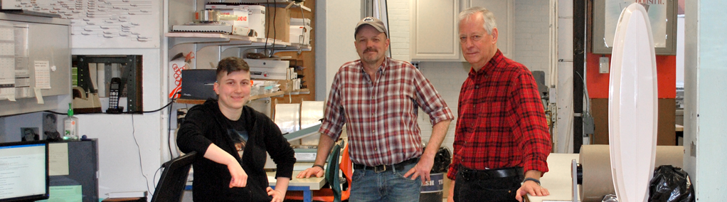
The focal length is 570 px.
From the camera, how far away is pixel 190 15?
11.6 ft

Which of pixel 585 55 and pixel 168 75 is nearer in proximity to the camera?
pixel 168 75

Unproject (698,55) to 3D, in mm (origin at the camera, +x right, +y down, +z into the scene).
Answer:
(705, -95, 1203)

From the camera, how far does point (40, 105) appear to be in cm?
294

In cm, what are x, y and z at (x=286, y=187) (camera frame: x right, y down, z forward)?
(-34, 38, 253)

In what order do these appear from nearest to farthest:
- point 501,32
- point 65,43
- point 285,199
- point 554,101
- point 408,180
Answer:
point 408,180
point 65,43
point 285,199
point 554,101
point 501,32

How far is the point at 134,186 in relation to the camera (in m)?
3.15

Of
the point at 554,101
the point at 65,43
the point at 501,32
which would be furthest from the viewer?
the point at 501,32

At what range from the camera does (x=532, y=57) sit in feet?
23.2

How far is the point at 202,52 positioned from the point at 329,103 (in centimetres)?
140

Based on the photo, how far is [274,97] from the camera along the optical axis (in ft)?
16.2

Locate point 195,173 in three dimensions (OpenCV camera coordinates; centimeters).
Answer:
(-65, 28, 220)

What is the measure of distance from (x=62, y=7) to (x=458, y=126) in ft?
7.35

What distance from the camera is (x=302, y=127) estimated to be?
4125mm

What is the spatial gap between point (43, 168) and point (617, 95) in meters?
2.59

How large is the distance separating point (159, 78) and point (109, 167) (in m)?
0.56

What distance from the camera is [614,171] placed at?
1166 mm

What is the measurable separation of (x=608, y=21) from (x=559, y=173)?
121 inches

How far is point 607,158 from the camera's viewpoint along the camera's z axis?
5.36 ft

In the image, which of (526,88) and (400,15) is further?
(400,15)

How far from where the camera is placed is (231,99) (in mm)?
2247

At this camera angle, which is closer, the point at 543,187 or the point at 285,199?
the point at 543,187

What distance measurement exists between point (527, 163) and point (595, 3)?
363cm
